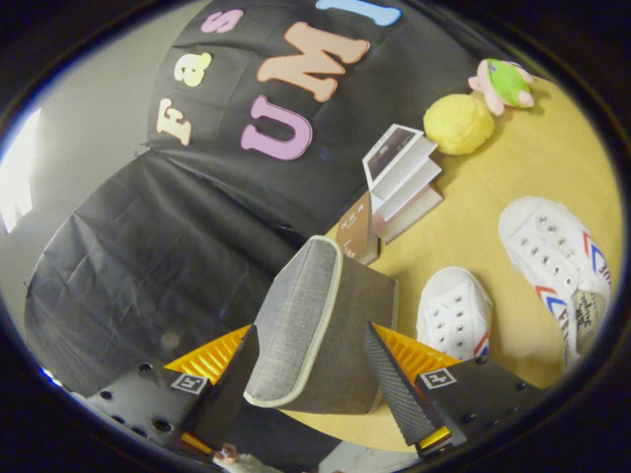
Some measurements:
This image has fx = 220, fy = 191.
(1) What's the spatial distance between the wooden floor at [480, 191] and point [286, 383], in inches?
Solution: 16 inches
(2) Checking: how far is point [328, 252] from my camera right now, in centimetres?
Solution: 30 centimetres
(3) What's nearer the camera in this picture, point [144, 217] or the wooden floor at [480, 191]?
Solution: the wooden floor at [480, 191]
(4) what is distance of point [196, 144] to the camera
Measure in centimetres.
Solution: 103 centimetres
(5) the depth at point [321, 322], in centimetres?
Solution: 22 centimetres
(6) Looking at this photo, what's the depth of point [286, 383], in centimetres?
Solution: 16 centimetres
